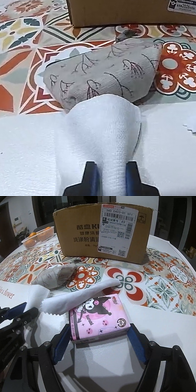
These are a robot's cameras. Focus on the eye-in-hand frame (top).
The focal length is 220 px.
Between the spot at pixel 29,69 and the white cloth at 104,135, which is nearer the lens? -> The white cloth at 104,135
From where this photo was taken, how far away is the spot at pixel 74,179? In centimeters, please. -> 11.9 cm
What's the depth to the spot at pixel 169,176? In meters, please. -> 0.122 m
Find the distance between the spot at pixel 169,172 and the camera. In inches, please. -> 4.9 in
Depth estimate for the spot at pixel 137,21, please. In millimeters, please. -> 245 mm
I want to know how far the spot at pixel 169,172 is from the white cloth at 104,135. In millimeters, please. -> 48 mm
